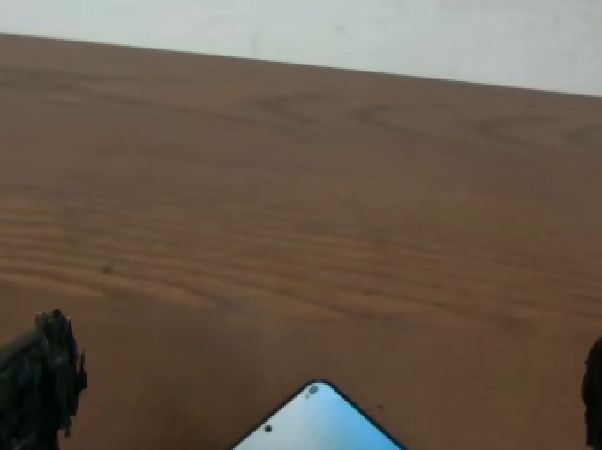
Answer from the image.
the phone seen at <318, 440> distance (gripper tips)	0.174 m
